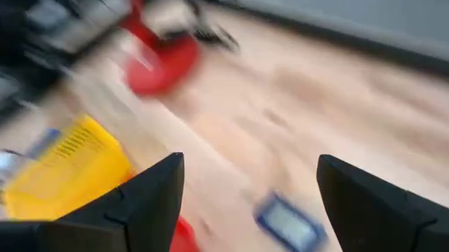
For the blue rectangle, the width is 37 millimeters.
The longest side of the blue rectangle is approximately 69 millimeters.
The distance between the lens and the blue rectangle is 273 millimeters.
